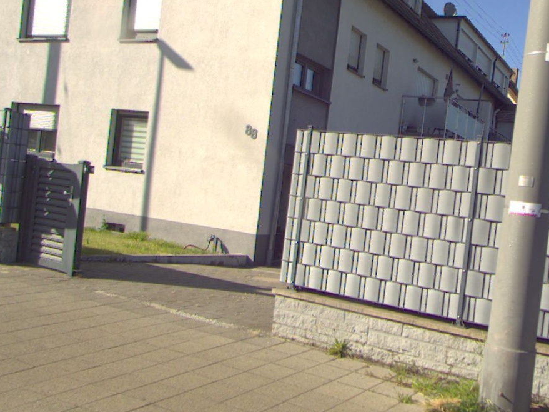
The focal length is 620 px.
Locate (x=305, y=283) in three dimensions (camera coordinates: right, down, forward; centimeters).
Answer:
(30, 69, 573)

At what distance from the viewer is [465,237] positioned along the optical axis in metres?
4.79

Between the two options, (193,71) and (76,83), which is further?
(76,83)

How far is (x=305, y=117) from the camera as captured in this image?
14.0 meters

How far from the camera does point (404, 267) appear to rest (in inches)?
201

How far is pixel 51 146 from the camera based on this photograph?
19912 mm

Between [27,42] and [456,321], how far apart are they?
49.4 ft

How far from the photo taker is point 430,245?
16.3ft

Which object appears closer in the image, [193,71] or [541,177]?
[541,177]

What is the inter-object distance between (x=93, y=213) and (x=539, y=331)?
12868mm

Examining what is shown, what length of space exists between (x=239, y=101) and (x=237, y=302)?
6.53m

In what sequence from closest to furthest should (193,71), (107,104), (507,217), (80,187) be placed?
1. (507,217)
2. (80,187)
3. (193,71)
4. (107,104)

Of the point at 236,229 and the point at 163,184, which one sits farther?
the point at 163,184

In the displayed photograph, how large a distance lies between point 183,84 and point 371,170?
31.1ft

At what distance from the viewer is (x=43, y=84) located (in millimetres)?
16608

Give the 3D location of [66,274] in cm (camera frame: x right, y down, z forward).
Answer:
(-256, 82, 832)

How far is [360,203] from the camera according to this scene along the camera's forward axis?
5.42 metres

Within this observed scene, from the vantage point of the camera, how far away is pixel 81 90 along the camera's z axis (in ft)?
52.0

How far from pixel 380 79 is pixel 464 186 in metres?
13.0

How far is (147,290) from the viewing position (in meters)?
7.69

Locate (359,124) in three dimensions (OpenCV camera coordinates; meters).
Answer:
(2.27, -2.08, 16.23)

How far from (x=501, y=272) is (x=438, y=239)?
38.6 inches

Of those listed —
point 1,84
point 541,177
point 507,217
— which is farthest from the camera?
point 1,84
